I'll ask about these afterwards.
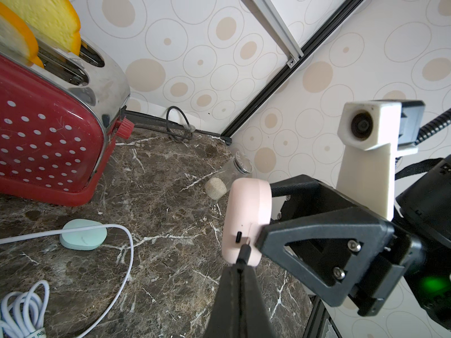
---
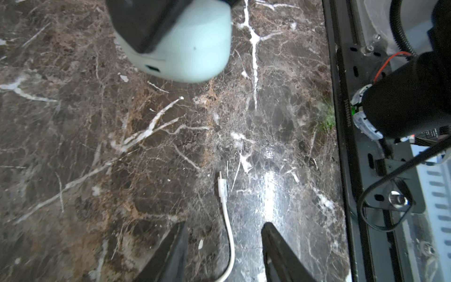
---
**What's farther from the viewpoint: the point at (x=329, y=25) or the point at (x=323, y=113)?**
Comparing how far the point at (x=329, y=25) and the point at (x=323, y=113) are from the camera, the farther is the point at (x=329, y=25).

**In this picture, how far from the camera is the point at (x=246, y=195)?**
From where the picture was taken, the point at (x=246, y=195) is about 15.7 centimetres away.

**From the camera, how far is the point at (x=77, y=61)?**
In this image, the depth of the point at (x=77, y=61) is roughly 17.8 centimetres.

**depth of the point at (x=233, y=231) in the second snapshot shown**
In camera coordinates, the point at (x=233, y=231) in the second snapshot shown has a depth of 14.7 centimetres.

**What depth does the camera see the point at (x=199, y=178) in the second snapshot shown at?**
The estimated depth of the point at (x=199, y=178) in the second snapshot shown from the camera is 15.7 centimetres.

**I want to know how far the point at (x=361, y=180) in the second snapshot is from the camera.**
The estimated depth of the point at (x=361, y=180) in the second snapshot from the camera is 16.3 centimetres.

